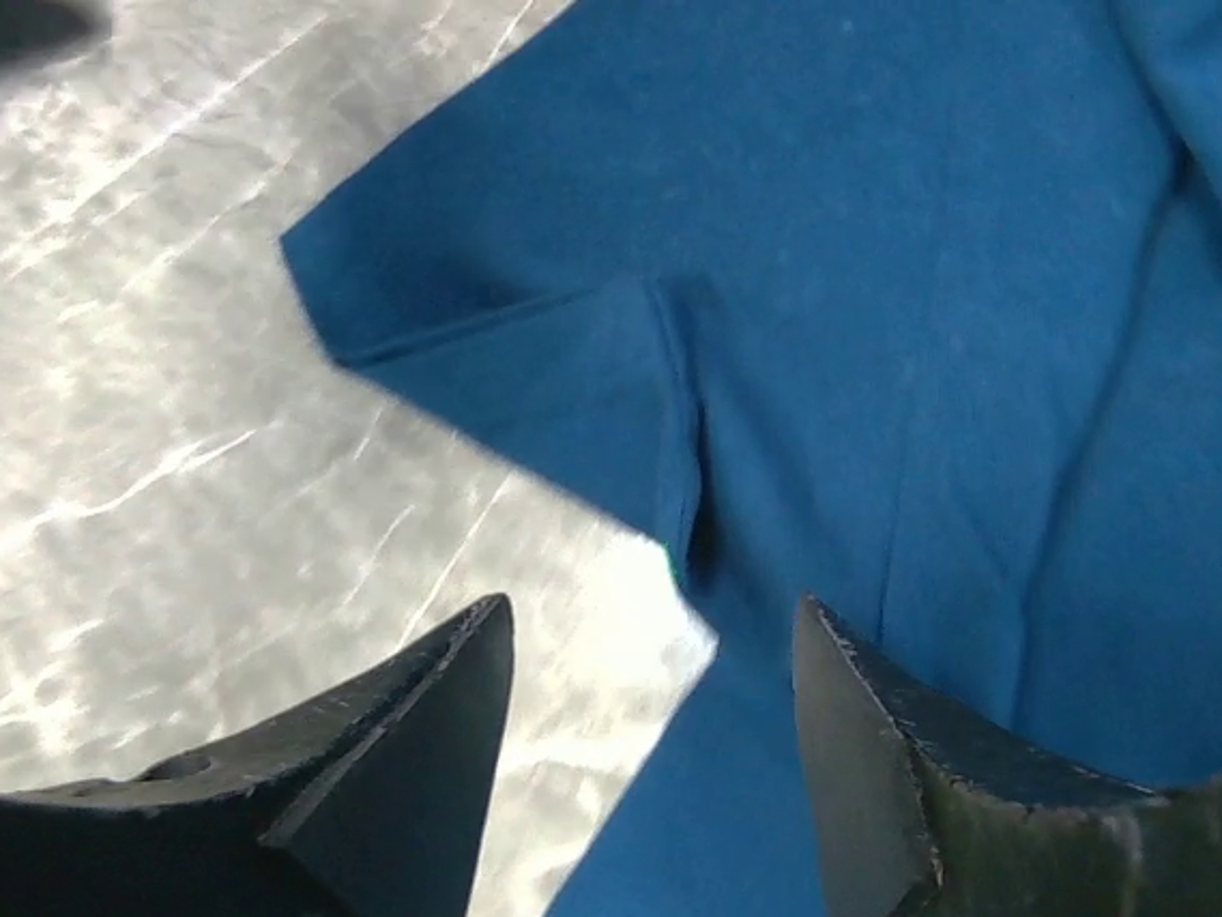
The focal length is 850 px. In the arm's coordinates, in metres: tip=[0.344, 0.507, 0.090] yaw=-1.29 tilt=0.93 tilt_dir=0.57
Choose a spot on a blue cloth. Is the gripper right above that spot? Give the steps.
Blue cloth: at (930, 312)
Spot straight below the gripper: (737, 590)
Error right in the picture ≈ 0.044 m
Error up in the picture ≈ 0.061 m
Picture right, in the arm's axes = (cos(yaw), sin(yaw)) = (cos(-1.29), sin(-1.29)) = (0.277, -0.961)
Picture up, in the arm's axes = (-sin(yaw), cos(yaw)) = (0.961, 0.277)
Move = error right × picture right + error up × picture up = 0.044 × (0.277, -0.961) + 0.061 × (0.961, 0.277) = (0.071, -0.025) m
New position = tip + move = (0.344, 0.507) + (0.071, -0.025) = (0.415, 0.482) m
Distance to move = √(0.071² + (-0.025)²) = 0.075 m
Lined up (within 0.02 m)? 0.075 ≥ 0.02, so no
